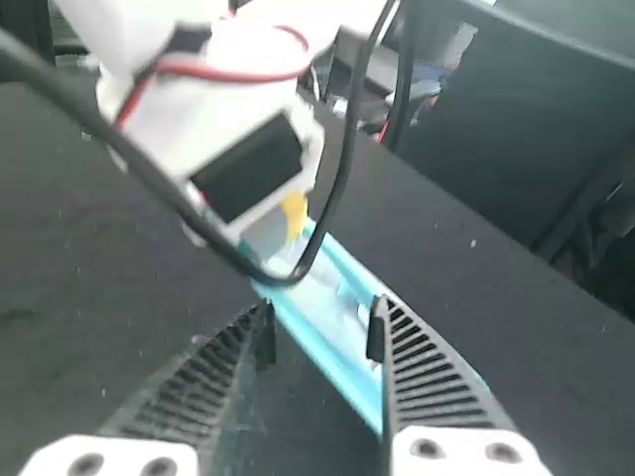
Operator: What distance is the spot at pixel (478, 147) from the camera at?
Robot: 70.0 centimeters.
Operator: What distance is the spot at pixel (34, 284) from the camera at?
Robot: 31.7 centimeters.
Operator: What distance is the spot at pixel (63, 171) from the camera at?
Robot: 41.2 centimeters.
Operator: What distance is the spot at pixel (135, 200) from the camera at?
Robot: 39.7 centimeters.
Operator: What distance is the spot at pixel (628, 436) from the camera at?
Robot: 30.9 centimeters.
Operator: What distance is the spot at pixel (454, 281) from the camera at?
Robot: 39.2 centimeters.
